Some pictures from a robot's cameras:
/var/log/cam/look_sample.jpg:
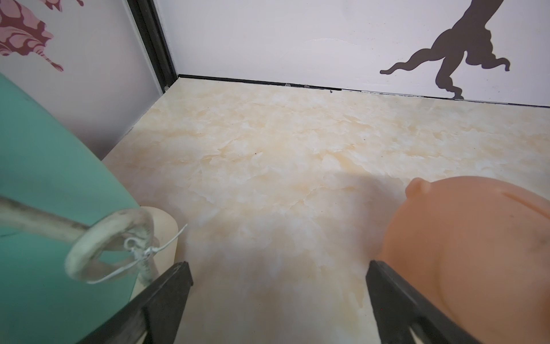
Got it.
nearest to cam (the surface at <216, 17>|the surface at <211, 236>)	the surface at <211, 236>
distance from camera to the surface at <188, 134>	283 millimeters
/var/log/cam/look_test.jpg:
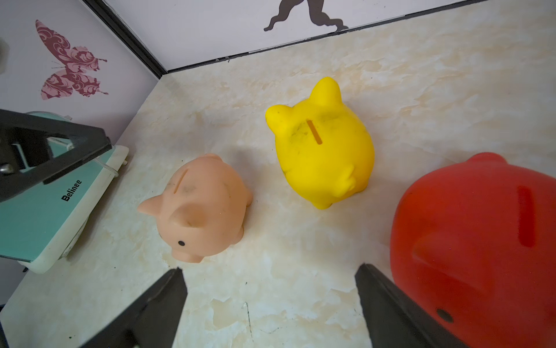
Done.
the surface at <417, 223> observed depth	133 millimeters
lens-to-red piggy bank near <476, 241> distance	105 millimeters
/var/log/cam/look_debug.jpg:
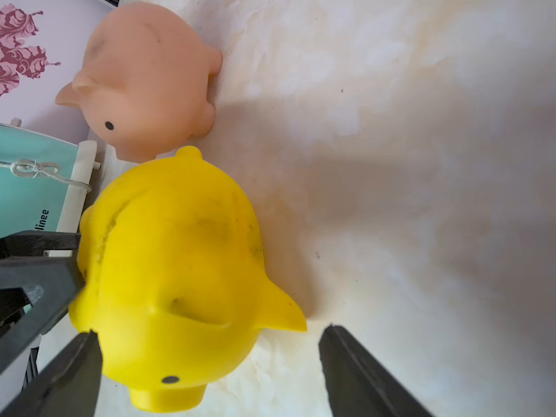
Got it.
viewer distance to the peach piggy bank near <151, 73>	196 millimeters
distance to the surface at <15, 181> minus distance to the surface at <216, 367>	207 millimeters
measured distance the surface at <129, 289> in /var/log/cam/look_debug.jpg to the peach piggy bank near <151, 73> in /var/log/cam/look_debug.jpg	150 millimeters
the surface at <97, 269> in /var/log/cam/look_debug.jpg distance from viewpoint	120 millimeters
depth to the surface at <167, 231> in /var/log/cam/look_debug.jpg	123 millimeters
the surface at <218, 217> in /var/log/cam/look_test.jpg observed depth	217 millimeters
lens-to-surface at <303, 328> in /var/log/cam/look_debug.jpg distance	159 millimeters
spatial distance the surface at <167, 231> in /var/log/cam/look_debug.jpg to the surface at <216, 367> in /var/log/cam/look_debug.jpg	59 millimeters
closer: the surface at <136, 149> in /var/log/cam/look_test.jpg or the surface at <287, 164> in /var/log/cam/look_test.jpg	the surface at <287, 164> in /var/log/cam/look_test.jpg
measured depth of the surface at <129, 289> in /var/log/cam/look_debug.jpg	116 millimeters
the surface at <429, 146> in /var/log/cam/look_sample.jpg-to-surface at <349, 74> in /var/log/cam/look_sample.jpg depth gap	122 millimeters
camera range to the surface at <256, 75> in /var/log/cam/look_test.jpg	454 millimeters
